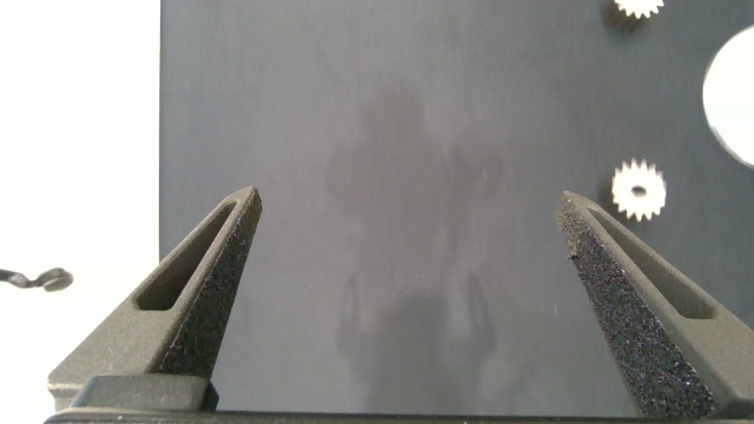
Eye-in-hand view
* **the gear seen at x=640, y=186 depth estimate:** 312 mm.
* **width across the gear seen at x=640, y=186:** 43 mm.
